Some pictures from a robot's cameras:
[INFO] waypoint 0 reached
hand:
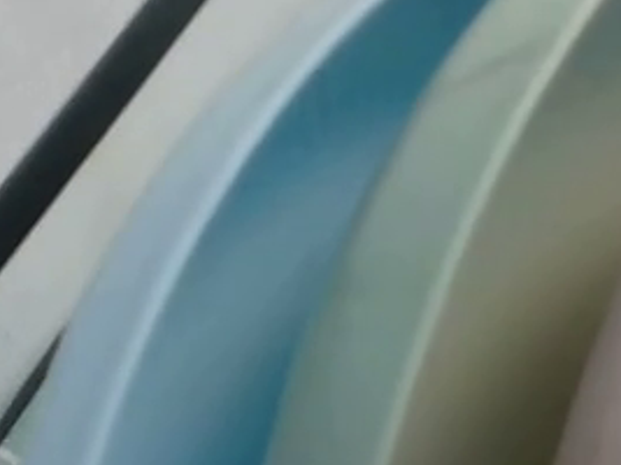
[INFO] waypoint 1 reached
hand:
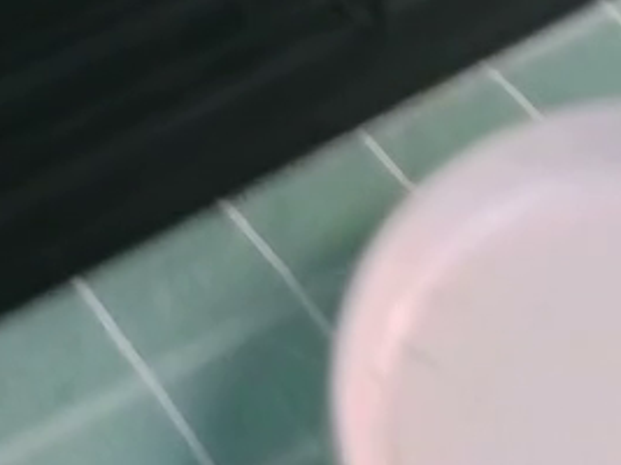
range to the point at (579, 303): 384 millimeters
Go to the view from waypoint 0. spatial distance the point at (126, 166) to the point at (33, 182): 186 millimeters
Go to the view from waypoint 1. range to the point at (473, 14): 431 millimeters
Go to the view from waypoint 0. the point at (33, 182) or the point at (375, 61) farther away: the point at (33, 182)
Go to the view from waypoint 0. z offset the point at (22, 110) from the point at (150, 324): 290 millimeters
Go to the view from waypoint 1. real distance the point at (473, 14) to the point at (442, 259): 87 millimeters
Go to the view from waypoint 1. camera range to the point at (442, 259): 384 millimeters
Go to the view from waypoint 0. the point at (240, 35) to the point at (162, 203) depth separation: 336 millimeters
